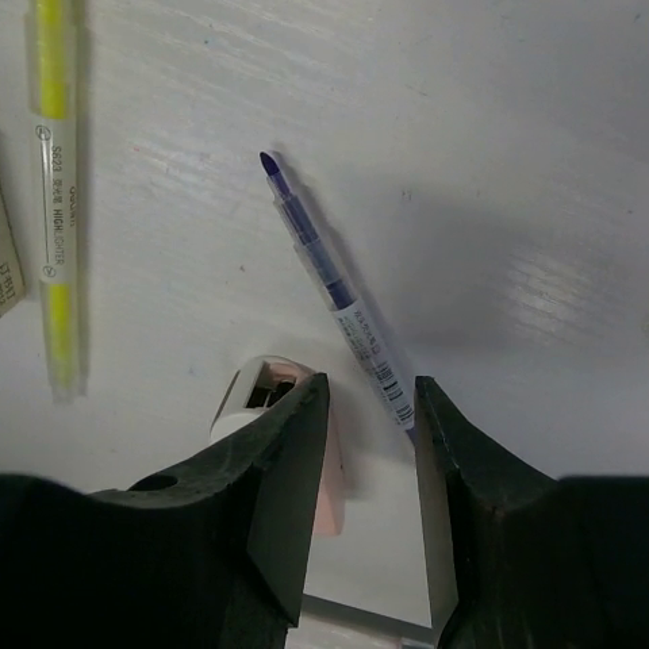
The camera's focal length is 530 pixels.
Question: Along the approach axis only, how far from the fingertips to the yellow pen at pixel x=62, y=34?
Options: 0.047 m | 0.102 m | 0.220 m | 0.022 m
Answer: 0.047 m

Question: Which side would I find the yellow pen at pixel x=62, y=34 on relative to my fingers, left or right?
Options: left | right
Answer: left

